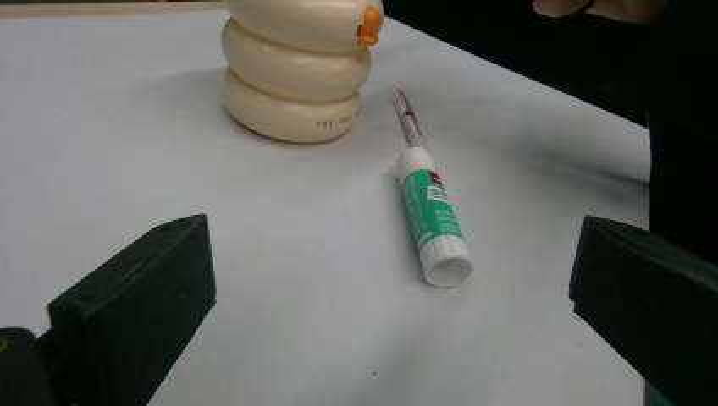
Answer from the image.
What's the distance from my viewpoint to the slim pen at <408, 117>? ~31.9 centimeters
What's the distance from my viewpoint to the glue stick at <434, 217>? ~19.9 centimeters
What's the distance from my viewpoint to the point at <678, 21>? ~22.4 centimeters
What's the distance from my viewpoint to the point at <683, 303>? ~6.3 centimeters
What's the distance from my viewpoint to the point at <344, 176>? ~24.9 centimeters
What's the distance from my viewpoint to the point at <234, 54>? ~22.7 centimeters
